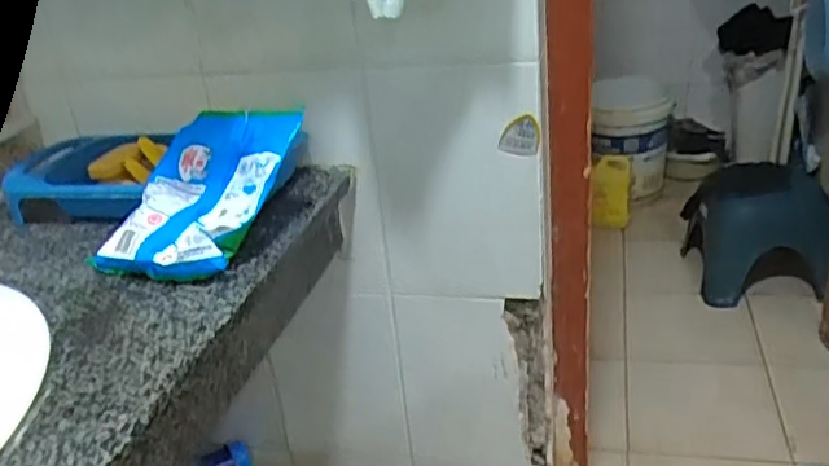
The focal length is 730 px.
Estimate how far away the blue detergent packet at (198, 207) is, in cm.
72.9
